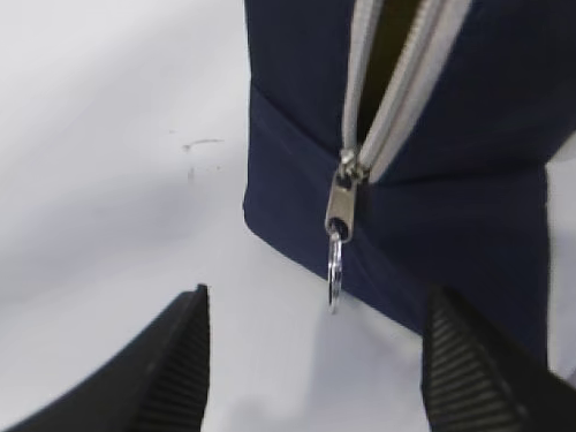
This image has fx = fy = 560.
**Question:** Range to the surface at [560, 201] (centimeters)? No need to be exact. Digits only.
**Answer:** 27

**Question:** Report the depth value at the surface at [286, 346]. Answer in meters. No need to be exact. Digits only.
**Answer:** 0.23

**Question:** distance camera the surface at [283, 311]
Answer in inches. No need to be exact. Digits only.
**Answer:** 9

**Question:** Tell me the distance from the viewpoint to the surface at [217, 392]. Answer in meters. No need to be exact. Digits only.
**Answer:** 0.22

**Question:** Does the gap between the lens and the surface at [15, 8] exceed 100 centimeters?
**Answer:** no

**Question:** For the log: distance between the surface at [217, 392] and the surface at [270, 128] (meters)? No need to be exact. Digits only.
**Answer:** 0.11

